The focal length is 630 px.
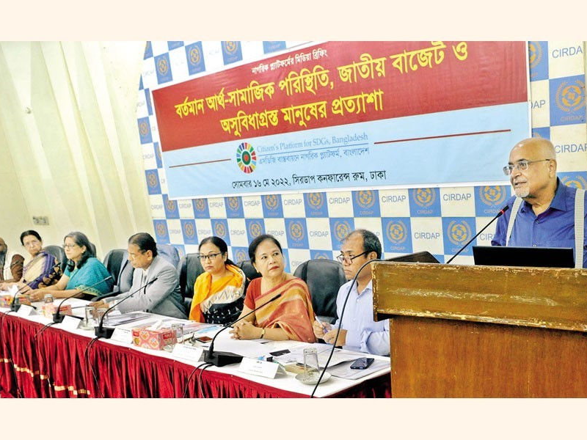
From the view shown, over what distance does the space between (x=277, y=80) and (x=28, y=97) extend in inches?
121

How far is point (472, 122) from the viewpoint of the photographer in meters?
3.10

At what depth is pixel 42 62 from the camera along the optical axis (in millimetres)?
5689

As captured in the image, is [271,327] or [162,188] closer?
[271,327]

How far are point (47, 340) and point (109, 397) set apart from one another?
726mm

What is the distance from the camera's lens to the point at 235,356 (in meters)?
2.59

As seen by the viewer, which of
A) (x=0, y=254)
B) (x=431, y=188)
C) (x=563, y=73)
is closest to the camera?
(x=563, y=73)

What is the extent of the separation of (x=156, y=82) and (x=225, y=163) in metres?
0.91

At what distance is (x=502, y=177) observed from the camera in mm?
3020

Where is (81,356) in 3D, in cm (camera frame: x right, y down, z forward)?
(-112, 72, 334)

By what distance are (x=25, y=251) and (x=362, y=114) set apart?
13.0 feet

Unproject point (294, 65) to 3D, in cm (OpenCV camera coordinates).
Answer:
(1, -95, 385)

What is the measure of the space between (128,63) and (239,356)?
314cm

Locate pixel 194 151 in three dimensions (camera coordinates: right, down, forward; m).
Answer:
(-0.73, -0.50, 4.63)

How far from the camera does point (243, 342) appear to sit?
292cm

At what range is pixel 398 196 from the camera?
137 inches

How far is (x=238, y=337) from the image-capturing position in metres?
2.99

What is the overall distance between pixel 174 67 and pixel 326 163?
1539mm

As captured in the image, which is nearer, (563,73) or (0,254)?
(563,73)

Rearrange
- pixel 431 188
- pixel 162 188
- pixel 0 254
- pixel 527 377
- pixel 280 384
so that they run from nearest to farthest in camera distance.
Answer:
pixel 527 377
pixel 280 384
pixel 431 188
pixel 162 188
pixel 0 254

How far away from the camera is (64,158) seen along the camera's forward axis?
19.0 feet

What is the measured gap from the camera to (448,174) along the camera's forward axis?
3.23m

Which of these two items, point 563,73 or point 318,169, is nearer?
point 563,73
